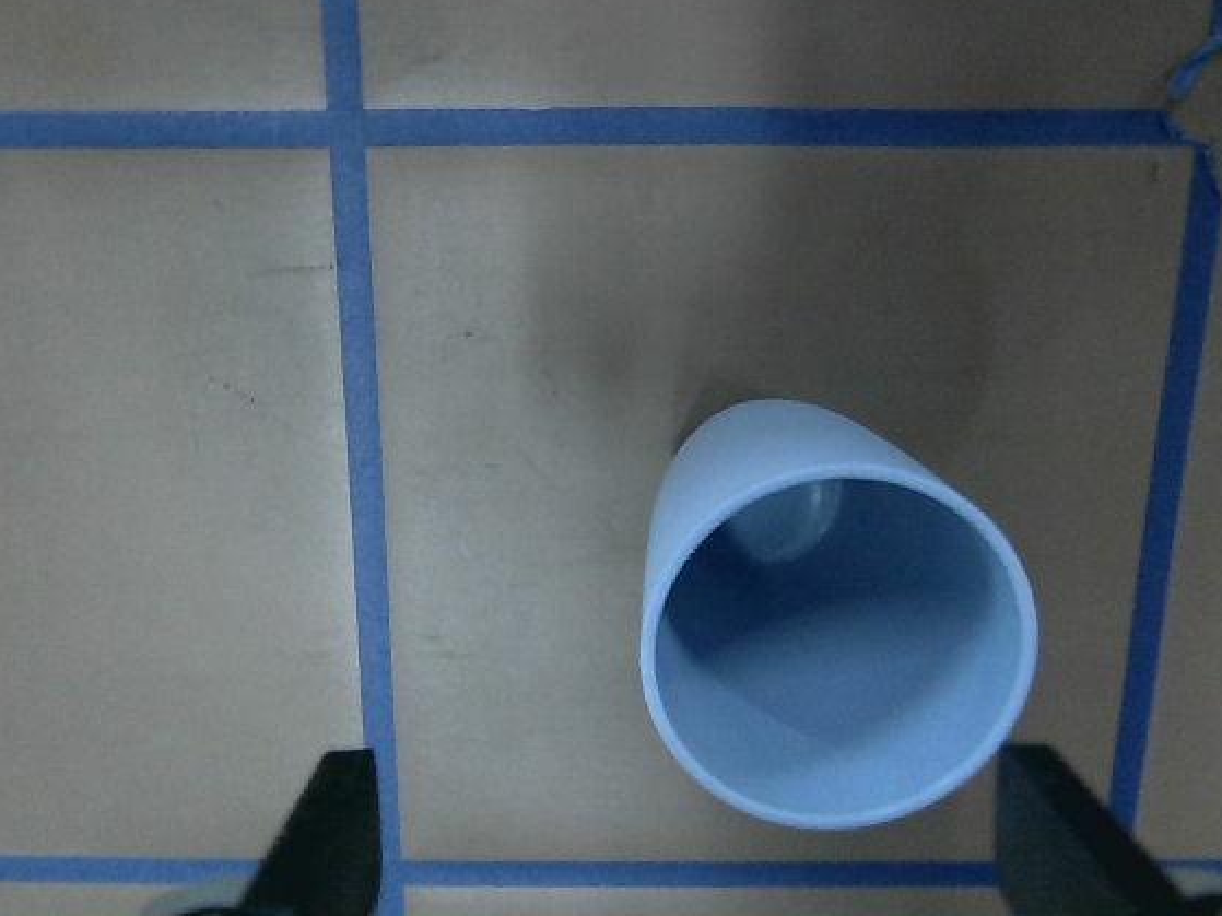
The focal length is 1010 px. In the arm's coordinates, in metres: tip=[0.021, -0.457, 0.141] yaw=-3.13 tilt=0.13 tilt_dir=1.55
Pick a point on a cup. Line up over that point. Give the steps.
Cup: pixel (838, 608)
Spot straight below the gripper: (657, 474)
Offset right in the picture ≈ 0.049 m
Offset up in the picture ≈ -0.029 m
Picture right, in the arm's axes = (cos(yaw), sin(yaw)) = (cos(-3.13), sin(-3.13)) = (-1.000, -0.012)
Picture up, in the arm's axes = (-sin(yaw), cos(yaw)) = (0.012, -1.000)
Move = offset right × picture right + offset up × picture up = 0.049 × (-1.000, -0.012) + (-0.029) × (0.012, -1.000) = (-0.049, 0.028) m
Goal = tip + move = (0.021, -0.457) + (-0.049, 0.028) = (-0.028, -0.429) m
Distance to move = √((-0.049)² + 0.028²) = 0.056 m
Lined up already (within 0.02 m)? 0.056 ≥ 0.02, so no
